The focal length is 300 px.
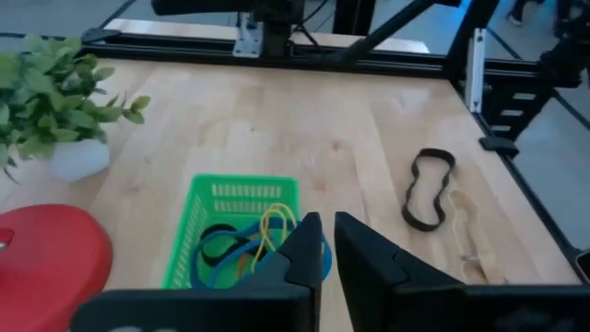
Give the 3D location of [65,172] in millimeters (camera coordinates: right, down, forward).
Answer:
(-274, 4, 350)

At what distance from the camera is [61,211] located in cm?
30.9

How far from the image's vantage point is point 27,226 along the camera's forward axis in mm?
293

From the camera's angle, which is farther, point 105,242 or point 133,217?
point 133,217

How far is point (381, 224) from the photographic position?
14.18 inches

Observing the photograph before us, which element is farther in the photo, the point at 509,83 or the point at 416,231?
the point at 509,83

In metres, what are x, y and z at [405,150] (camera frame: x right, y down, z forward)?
(0.164, -0.028, 0.454)

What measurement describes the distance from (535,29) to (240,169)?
13.111ft

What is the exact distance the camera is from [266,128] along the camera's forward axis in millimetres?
464

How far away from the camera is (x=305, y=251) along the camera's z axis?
0.07 m

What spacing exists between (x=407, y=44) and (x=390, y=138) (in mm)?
345

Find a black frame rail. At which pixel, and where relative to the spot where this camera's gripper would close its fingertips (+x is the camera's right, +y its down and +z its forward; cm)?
(387, 64), offset (17.3, -23.2, 49.4)

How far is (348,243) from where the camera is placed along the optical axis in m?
0.08

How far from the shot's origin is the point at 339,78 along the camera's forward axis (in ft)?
1.91

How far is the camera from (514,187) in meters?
0.42

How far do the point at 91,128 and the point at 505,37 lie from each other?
363.8cm

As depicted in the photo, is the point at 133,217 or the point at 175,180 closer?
the point at 133,217

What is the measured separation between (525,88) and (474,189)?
375 millimetres
